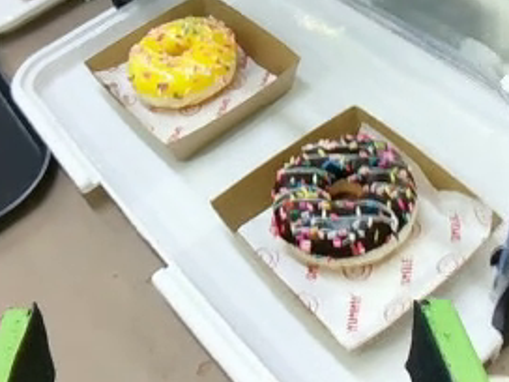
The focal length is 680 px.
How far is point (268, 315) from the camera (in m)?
0.407
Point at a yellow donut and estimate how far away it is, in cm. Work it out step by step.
Location: (186, 60)
Opposite edges: (130, 80), (236, 44)
Size in the image = sqrt((236 - 130)^2 + (80 - 44)^2) = 112 px
Actual size ≈ 8.9 cm
Distance = focal length * actual size / size in the image = 680 * 8.9 / 112 = 54.0 cm
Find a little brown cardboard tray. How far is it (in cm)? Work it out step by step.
Location: (264, 79)
Opposite edges: (128, 115), (261, 27)
Size in the image = sqrt((261 - 128)^2 + (115 - 27)^2) = 159 px
Actual size ≈ 12.7 cm
Distance = focal length * actual size / size in the image = 680 * 12.7 / 159 = 54.3 cm
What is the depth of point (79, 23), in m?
0.664
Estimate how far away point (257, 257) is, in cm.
43.5
